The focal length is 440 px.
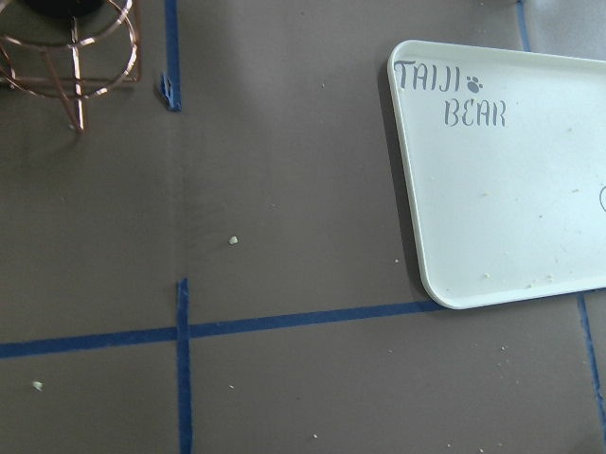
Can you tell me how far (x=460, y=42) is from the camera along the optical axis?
1.547ft

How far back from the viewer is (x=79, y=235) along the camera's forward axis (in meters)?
0.313

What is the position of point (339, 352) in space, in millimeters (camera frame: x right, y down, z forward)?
(29, 100, 359)

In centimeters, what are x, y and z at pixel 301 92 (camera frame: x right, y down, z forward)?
(-0.2, -12.3, 39.5)

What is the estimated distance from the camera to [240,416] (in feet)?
1.063

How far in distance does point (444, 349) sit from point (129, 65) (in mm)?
355

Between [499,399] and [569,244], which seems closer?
[499,399]

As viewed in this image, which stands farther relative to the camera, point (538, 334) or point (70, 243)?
point (538, 334)

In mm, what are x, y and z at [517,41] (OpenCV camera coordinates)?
(244, -216, 502)

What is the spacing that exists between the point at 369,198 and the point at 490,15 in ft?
0.918

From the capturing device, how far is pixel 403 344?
379 mm

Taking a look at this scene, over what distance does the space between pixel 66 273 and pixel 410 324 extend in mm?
275

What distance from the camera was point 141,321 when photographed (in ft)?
1.034

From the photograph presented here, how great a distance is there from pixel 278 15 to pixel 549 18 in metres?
0.348

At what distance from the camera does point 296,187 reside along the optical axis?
37.5cm

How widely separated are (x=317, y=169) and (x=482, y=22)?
279mm

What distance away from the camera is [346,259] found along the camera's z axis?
37.7cm

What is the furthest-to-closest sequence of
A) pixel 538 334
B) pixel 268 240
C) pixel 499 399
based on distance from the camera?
pixel 538 334, pixel 499 399, pixel 268 240

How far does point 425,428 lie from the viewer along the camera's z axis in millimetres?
370

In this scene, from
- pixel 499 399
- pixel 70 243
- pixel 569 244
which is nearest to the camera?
pixel 70 243

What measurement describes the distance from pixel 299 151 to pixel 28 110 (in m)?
0.207

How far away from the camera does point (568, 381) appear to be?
42.9 centimetres

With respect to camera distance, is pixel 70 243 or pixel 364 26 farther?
pixel 364 26
